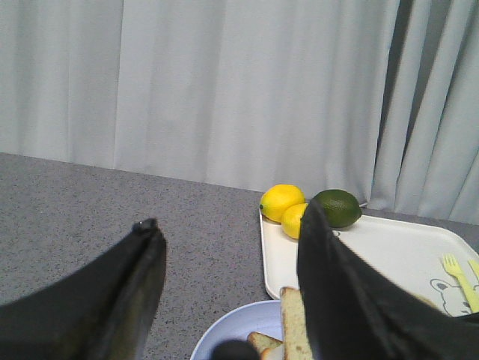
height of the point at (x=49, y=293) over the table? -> About 26.4cm.
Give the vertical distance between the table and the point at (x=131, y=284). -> About 25.9cm.
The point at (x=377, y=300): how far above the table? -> About 27.0cm.
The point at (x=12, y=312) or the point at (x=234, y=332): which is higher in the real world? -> The point at (x=12, y=312).
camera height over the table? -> About 31.9cm.
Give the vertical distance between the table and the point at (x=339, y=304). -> About 26.0cm.
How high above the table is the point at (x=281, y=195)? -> About 5.5cm.
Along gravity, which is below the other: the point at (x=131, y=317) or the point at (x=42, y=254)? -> The point at (x=42, y=254).
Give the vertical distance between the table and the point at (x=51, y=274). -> About 0.0cm.
